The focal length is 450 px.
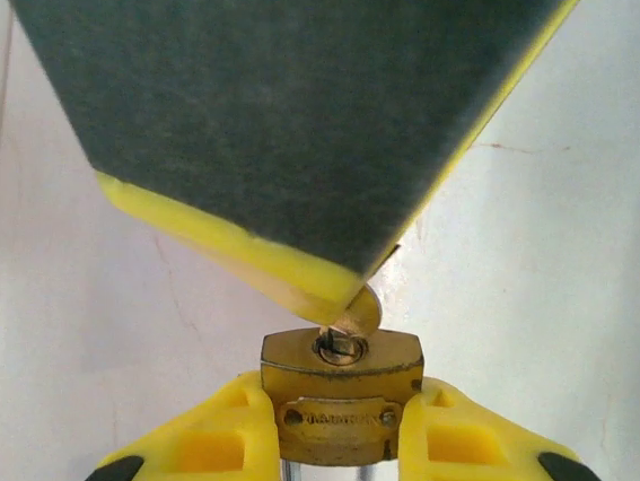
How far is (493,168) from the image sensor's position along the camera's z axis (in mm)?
156

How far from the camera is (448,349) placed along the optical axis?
16.3 centimetres

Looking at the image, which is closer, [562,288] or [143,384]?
[562,288]

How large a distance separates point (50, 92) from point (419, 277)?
0.381 meters

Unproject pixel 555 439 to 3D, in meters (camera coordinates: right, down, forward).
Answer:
(0.076, 0.065, 0.140)

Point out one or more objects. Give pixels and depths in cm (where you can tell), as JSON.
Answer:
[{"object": "small brass padlock", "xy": [341, 369], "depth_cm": 7.8}, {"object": "key", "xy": [354, 318]}]

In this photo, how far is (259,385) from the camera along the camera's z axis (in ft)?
0.277

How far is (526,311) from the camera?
147mm

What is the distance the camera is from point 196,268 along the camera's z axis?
0.840 feet

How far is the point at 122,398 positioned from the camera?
0.300 meters

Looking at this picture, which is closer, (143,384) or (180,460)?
(180,460)

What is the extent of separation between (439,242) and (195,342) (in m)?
0.156

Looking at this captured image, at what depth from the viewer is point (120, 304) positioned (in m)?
0.306

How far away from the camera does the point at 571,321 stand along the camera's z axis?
13.9cm

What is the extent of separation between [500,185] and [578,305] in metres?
0.047

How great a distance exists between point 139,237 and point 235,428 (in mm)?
249

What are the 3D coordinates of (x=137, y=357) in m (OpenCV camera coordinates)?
(-0.119, 0.076, 0.291)

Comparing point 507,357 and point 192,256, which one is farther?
point 192,256
